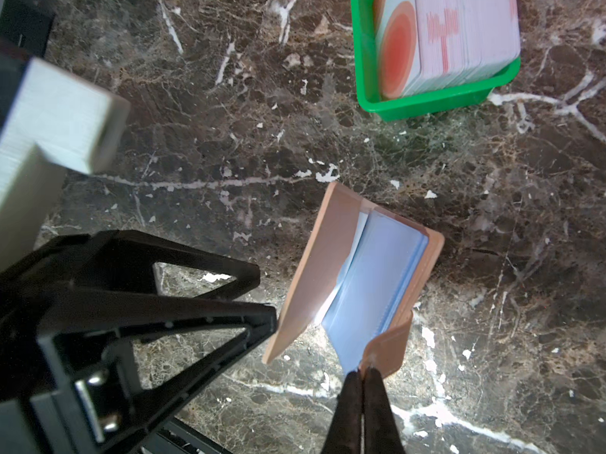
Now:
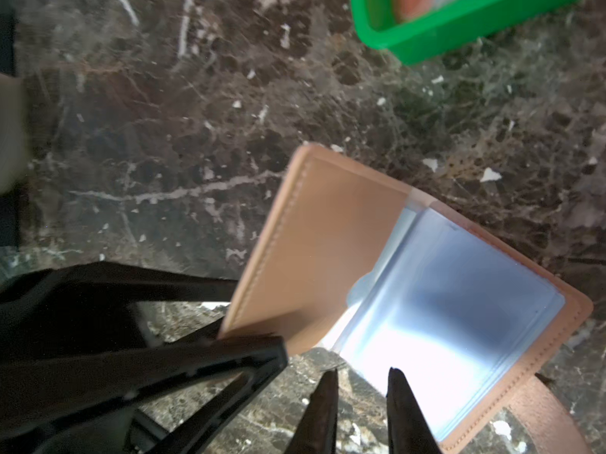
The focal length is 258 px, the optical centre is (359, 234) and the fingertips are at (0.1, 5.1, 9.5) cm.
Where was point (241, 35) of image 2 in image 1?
[270, 79]
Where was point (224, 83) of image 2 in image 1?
[252, 108]
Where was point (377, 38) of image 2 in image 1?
[369, 106]
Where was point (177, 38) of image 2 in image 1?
[217, 70]
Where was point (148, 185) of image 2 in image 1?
[167, 176]
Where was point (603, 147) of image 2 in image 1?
[491, 185]
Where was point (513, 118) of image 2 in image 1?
[445, 162]
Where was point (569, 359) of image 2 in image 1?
[472, 314]
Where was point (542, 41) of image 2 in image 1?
[462, 121]
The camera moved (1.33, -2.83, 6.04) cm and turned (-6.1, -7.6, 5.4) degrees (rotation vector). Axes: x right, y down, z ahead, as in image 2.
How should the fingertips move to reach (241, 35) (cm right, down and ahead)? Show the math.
In image 1: (270, 79)
Lens distortion: small
Without the rotation = (270, 79) rotated by (6.1, 7.6, -5.4) degrees = (286, 55)
Disparity in x = 286 - 241 = 45 px
Pixels from centre = 286 - 359 = -73 px
Depth = (focal length × move right - pixels from centre × move ahead) / disparity = (258 × 1.33 - (-73) × 6.04) / 45 = (343.14 - (-440.92)) / 45 = 784.06 / 45 = 17.4 cm
Right of the camera ≈ -8.0 cm
Down from the camera ≈ -12.6 cm
Offset = (right, down, depth) - fingertips = (-8.0, -12.6, 17.4) - (0.1, 5.1, 9.5) = (-8.1, -17.7, 7.9) cm
Is that point where the fingertips would close? no
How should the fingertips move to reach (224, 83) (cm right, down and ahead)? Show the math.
In image 1: (252, 108)
Lens distortion: small
Without the rotation = (252, 108) rotated by (6.1, 7.6, -5.4) degrees = (273, 89)
Disparity in x = 273 - 224 = 49 px
Pixels from centre = 273 - 359 = -86 px
Depth = (focal length × move right - pixels from centre × move ahead) / disparity = (258 × 1.33 - (-86) × 6.04) / 49 = (343.14 - (-519.44)) / 49 = 862.58 / 49 = 17.6 cm
Right of the camera ≈ -9.2 cm
Down from the camera ≈ -9.7 cm
Offset = (right, down, depth) - fingertips = (-9.2, -9.7, 17.6) - (0.1, 5.1, 9.5) = (-9.3, -14.8, 8.1) cm
Is that point where the fingertips would close? no
